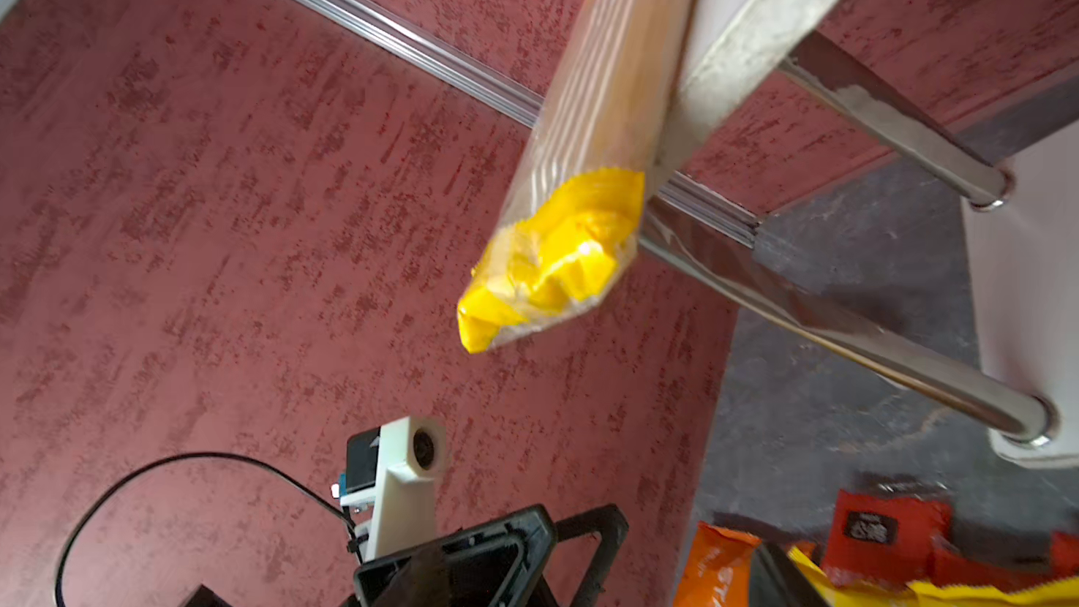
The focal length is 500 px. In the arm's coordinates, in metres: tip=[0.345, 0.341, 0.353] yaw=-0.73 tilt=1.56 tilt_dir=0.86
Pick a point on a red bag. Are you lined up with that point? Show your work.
Red bag: at (884, 533)
Spot straight below the gripper: below the image
Offset right in the image ≈ -0.101 m
Offset up in the image ≈ 0.182 m
Image right, in the arm's axes = (cos(yaw), sin(yaw)) = (cos(-0.73), sin(-0.73)) = (0.745, -0.667)
Image up, in the arm's axes = (-sin(yaw), cos(yaw)) = (0.667, 0.745)
Move = offset right × image right + offset up × image up = -0.101 × (0.745, -0.667) + 0.182 × (0.667, 0.745) = (0.046, 0.203) m
New position = tip + move = (0.345, 0.341) + (0.046, 0.203) = (0.391, 0.544) m
Distance to move = √(0.046² + 0.203²) = 0.208 m
Lined up (within 0.02 m)? 0.208 ≥ 0.02, so no
